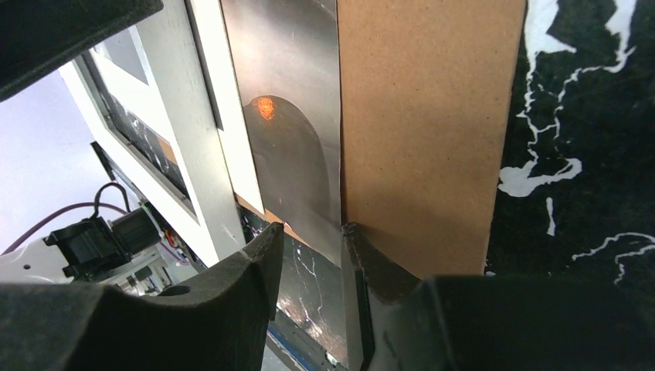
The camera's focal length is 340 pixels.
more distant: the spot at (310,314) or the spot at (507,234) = spot at (310,314)
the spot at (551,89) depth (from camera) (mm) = 72
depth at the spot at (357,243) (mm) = 112
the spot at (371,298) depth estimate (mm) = 66
